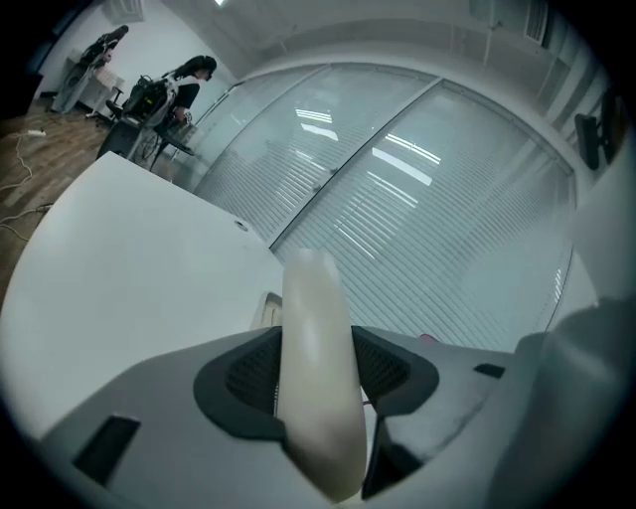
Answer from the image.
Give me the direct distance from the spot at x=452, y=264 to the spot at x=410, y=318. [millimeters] 231 mm
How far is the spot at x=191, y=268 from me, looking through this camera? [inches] 9.0 in
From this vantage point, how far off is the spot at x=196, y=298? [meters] 0.193 m
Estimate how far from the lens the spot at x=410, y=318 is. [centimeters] 42.6 cm
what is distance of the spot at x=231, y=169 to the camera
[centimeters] 92.1 cm
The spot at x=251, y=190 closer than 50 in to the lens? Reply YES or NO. YES
